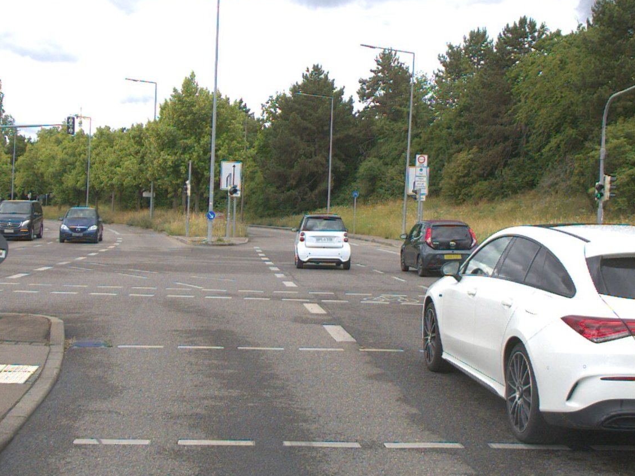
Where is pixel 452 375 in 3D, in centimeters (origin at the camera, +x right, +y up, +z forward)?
(126, -123, 866)

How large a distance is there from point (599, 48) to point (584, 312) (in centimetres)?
5556

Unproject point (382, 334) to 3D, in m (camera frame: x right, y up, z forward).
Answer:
(0.81, -1.16, 11.52)

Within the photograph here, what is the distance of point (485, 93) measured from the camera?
235 ft

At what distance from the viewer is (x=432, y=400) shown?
303 inches

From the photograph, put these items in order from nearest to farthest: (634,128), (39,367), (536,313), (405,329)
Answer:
(536,313)
(39,367)
(405,329)
(634,128)

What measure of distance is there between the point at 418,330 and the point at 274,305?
11.6 ft

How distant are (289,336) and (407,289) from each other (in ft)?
27.2

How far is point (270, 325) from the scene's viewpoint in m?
12.2

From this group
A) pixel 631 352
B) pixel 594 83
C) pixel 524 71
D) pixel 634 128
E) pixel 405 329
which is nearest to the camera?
pixel 631 352

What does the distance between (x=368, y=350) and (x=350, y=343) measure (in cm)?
48

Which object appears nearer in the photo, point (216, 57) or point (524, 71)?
point (216, 57)

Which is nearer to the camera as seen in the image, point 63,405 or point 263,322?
point 63,405

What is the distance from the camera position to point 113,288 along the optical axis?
17.5m

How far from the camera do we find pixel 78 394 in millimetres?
7356

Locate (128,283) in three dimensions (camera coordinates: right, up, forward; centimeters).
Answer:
(-405, -92, 1914)

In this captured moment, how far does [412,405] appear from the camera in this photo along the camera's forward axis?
7.37 m

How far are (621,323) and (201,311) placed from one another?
8.75 m

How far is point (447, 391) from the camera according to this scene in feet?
26.0

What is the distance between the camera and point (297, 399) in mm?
7582

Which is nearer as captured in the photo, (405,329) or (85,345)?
(85,345)

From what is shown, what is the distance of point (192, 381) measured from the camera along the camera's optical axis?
318 inches

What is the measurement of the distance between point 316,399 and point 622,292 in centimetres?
290
